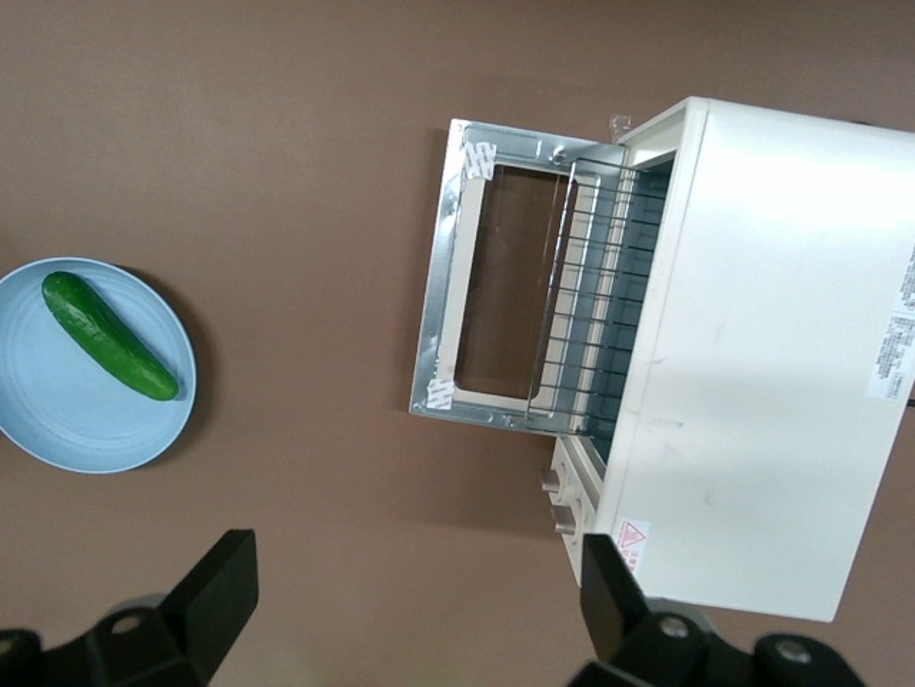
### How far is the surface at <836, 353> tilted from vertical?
around 88°

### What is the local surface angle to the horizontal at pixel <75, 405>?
around 2°

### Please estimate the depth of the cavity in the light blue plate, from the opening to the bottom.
around 2 cm

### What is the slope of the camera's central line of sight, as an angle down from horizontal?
around 78°

